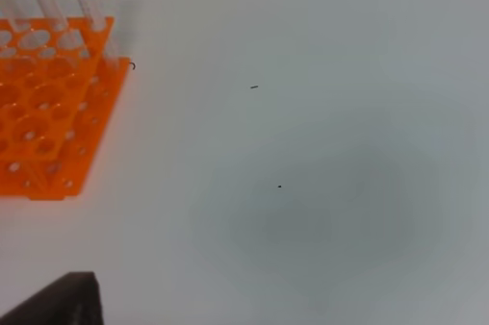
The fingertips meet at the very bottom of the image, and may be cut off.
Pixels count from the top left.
Query: Tell me the sideways distance I'd have to cover to line up with the orange test tube rack seen at x=59, y=92.
Result: Left 0.209 m.
Query: tcp to the orange test tube rack seen at x=59, y=92 along the approach axis, how far
Result: 0.377 m.
